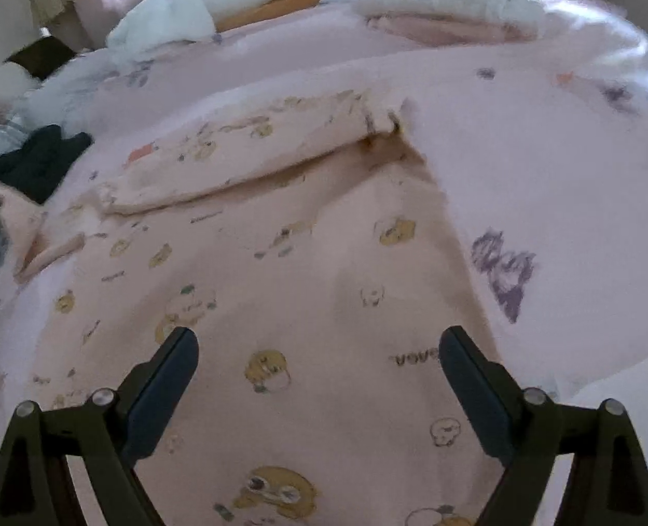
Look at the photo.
Relative to the camera, the printed pink garment @ [270, 278] sits at a depth of 17.4 cm.
Relative to the camera, the point at [207, 219] sits at a depth of 22.7 cm.
Relative to the camera, the point at [231, 18] sits at a depth of 47.8 cm.
Relative to the camera, the point at [188, 350] sits at a depth of 10.1 cm.
Relative to the camera, the point at [263, 499] sits at a depth of 10.3 cm.
Relative to the camera, the point at [321, 138] sits at a depth of 21.8 cm.
